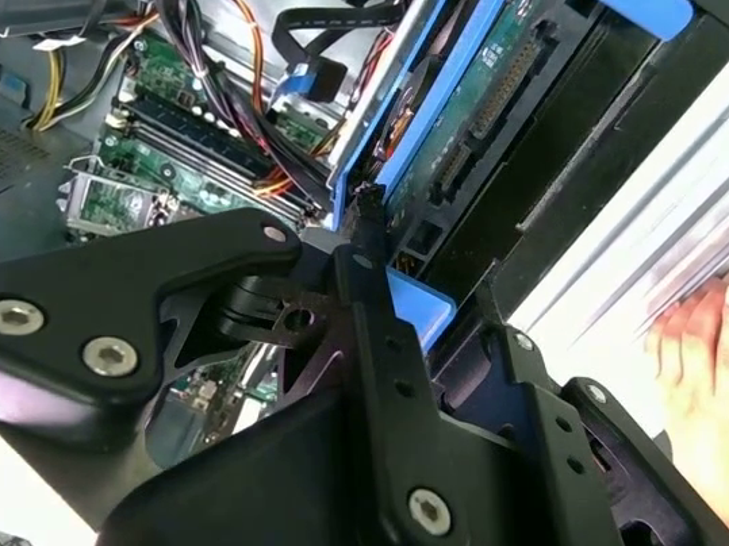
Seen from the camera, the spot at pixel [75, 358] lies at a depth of 0.064 metres.
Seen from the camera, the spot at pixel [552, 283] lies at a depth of 0.424 metres.
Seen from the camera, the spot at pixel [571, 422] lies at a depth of 0.093 metres.
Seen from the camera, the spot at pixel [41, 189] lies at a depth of 0.353 metres.
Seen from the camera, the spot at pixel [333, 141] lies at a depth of 0.317 metres.
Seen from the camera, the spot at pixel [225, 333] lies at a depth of 0.102 metres.
